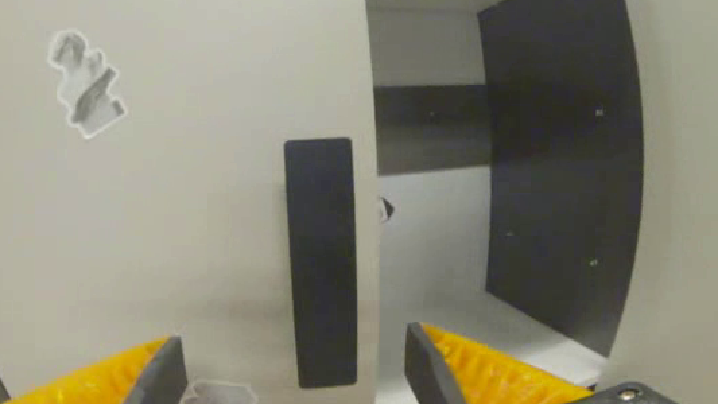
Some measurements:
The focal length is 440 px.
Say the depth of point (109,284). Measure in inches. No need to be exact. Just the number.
7
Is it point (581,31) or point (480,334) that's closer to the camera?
point (581,31)
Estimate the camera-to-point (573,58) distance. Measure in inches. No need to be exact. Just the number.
14
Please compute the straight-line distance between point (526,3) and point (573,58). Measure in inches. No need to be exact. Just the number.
4
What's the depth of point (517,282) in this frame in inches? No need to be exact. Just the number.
20
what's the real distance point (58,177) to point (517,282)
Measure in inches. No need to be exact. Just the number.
19
